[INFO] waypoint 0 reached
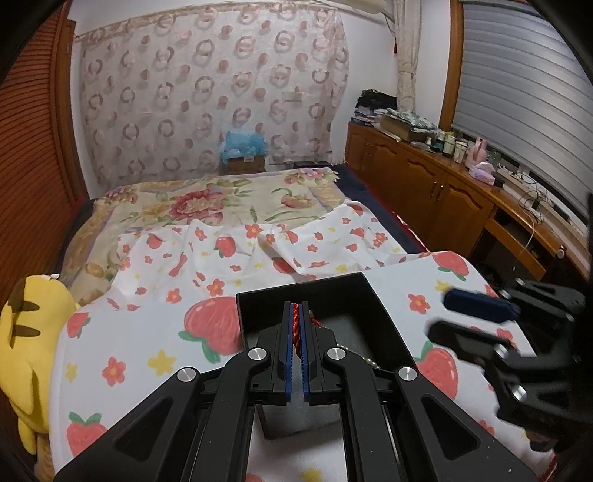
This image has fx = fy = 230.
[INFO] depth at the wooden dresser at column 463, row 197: 101 centimetres
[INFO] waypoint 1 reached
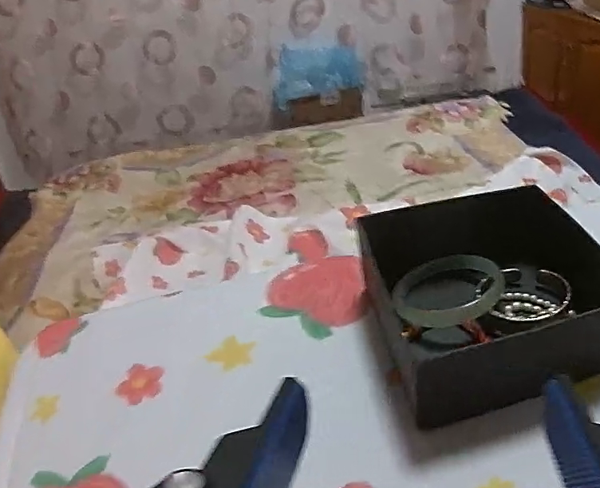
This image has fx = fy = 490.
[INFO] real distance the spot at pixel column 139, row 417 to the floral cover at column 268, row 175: 95 centimetres
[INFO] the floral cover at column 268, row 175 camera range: 119 centimetres
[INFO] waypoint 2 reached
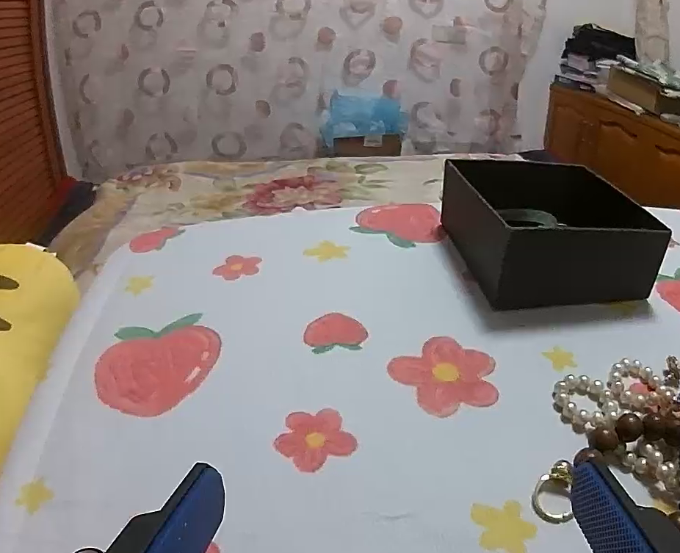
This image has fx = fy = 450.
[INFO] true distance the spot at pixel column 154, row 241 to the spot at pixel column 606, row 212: 38 centimetres
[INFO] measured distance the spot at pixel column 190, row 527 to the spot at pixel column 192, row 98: 215 centimetres
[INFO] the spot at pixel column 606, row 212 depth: 32 centimetres
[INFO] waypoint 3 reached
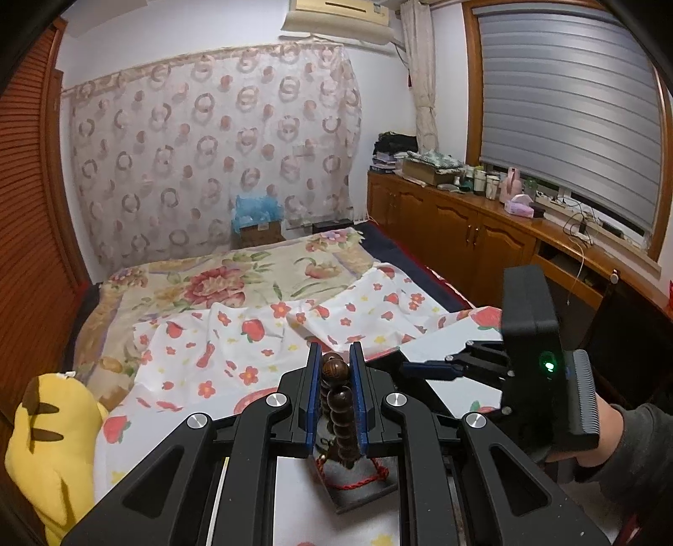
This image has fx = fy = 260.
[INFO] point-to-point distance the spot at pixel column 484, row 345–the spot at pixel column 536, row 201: 159 centimetres
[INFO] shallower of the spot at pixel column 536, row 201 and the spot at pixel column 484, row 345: the spot at pixel column 484, row 345
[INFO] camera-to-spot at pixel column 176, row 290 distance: 95 centimetres
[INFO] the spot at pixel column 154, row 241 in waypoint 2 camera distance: 38 centimetres
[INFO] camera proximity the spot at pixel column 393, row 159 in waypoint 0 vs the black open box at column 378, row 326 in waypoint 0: the black open box at column 378, row 326 in waypoint 0
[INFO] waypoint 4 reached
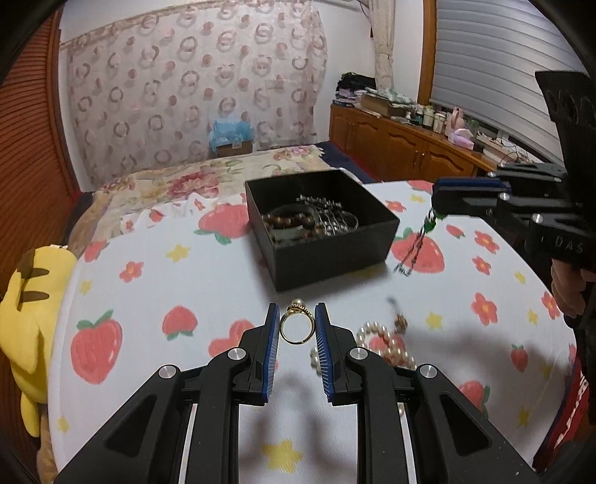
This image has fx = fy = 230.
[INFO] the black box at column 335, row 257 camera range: 21 centimetres
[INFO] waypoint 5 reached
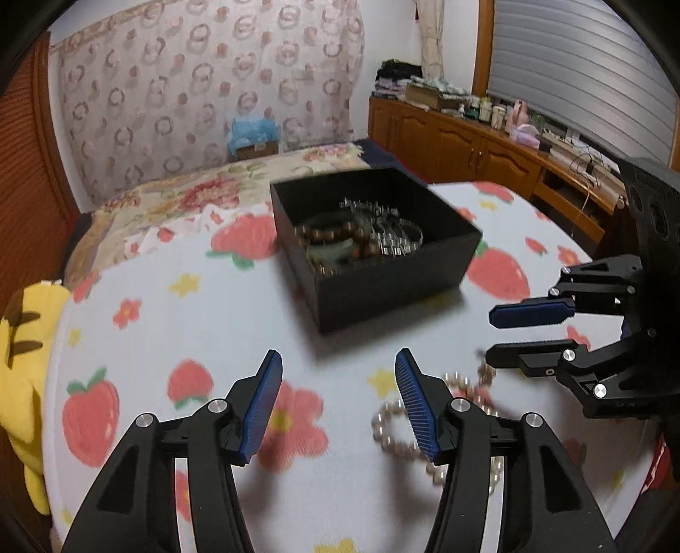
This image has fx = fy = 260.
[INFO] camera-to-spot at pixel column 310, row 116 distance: 169 centimetres
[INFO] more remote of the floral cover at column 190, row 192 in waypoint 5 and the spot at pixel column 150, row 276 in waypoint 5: the floral cover at column 190, row 192 in waypoint 5
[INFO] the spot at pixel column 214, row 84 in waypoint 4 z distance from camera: 142 centimetres
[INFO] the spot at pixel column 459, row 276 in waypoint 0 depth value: 31 centimetres
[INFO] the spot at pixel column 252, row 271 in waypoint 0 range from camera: 64 centimetres
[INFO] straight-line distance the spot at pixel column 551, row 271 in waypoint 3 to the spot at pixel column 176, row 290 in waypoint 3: 171 centimetres
